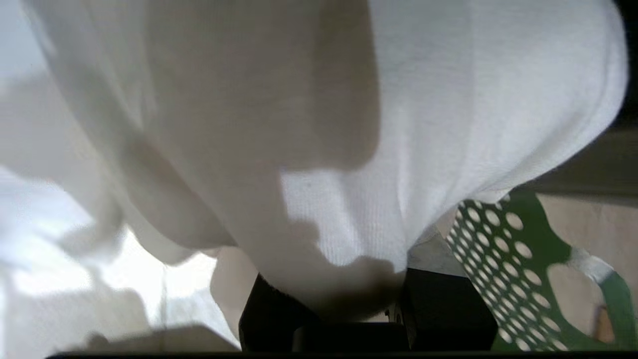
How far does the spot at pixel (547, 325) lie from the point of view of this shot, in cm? 42.6
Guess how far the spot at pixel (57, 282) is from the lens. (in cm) 47.4
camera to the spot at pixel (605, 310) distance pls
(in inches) 13.3
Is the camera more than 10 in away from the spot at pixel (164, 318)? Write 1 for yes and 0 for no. 1
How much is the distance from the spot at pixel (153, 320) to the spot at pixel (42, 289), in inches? 6.3
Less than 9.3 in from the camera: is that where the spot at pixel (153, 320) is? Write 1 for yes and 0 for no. 0
